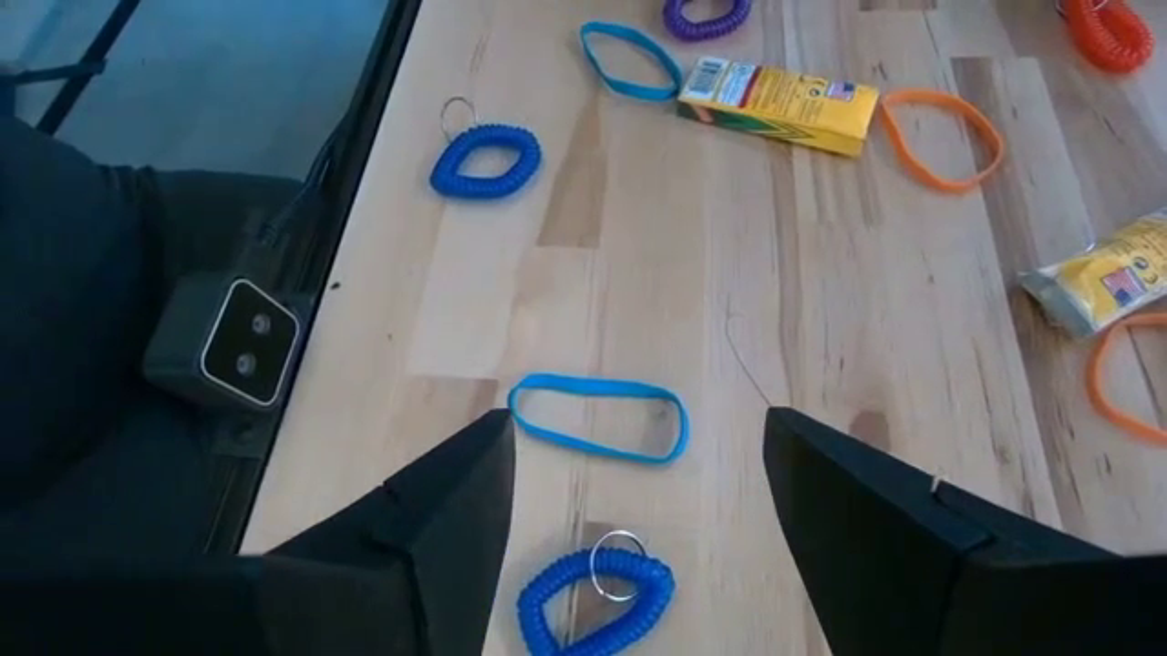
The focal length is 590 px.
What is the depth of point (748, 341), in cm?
25.9
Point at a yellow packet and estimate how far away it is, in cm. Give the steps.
Location: (1087, 290)
Edges: (1094, 246), (1127, 314)
Apparent size = sqrt((1127 - 1094)**2 + (314 - 246)**2) = 76 px
Real size ~ 2.9 cm
Depth = focal length * real size / apparent size = 590 * 2.9 / 76 = 22.5 cm
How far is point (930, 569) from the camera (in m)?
0.063
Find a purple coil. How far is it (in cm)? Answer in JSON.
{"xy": [690, 30], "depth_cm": 34.0}
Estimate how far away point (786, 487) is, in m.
0.095
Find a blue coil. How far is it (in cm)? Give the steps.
Location: (456, 184)
Edges: (438, 162), (540, 162)
Apparent size = 540 - 438 = 102 px
Real size ~ 5.3 cm
Depth = focal length * real size / apparent size = 590 * 5.3 / 102 = 30.7 cm
